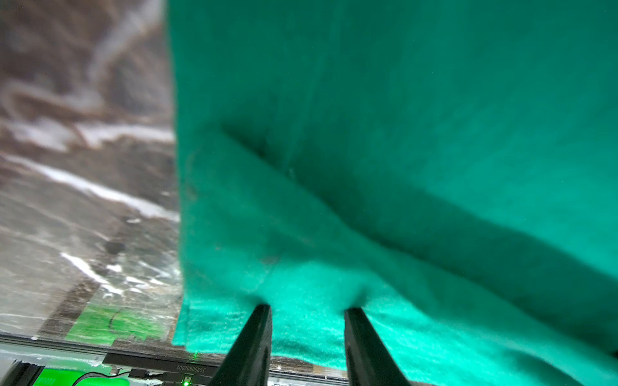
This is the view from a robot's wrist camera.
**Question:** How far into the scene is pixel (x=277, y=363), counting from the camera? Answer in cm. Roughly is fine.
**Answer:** 24 centimeters.

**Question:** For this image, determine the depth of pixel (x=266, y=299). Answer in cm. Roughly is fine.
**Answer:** 9 centimeters.

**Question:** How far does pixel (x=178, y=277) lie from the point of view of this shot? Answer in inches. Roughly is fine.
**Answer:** 3 inches.

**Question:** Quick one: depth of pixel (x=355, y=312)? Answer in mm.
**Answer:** 85 millimeters.

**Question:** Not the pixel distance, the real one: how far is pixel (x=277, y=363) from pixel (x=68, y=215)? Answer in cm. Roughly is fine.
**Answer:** 25 centimeters.

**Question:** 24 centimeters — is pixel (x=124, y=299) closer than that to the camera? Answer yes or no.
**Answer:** Yes.

